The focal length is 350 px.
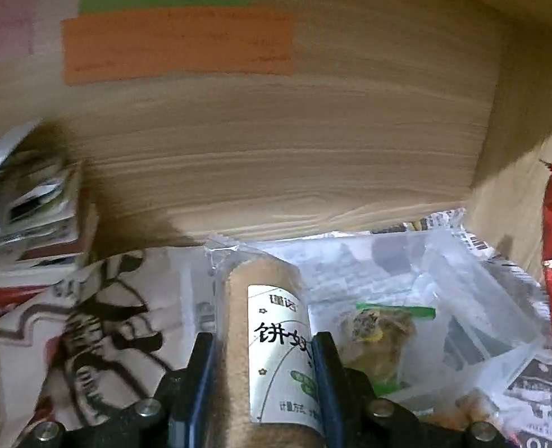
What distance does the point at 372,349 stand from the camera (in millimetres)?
226

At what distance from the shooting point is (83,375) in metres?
0.216

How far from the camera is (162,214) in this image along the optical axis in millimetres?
337

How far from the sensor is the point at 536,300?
352mm

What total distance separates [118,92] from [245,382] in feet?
0.884

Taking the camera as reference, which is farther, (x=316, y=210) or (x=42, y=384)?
(x=316, y=210)

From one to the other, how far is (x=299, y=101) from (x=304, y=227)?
5.92 inches

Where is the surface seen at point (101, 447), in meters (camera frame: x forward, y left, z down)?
(0.057, 0.038, 0.048)

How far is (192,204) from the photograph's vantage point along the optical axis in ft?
1.127

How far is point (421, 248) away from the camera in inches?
17.21

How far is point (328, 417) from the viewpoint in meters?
0.078

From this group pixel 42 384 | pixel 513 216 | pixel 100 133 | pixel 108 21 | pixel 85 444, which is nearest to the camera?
pixel 85 444

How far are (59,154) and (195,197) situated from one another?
142 millimetres

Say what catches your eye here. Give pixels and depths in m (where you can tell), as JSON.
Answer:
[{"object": "biscuit roll", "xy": [267, 397], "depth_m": 0.081}, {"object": "clear plastic bin", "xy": [446, 285]}, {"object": "wooden back panel", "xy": [267, 133], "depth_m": 0.334}]

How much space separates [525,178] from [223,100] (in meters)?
0.394

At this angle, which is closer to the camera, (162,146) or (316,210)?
(162,146)

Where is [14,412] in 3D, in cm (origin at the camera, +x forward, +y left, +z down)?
(16.6, 18.9, 13.2)

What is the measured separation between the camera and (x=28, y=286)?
0.660ft
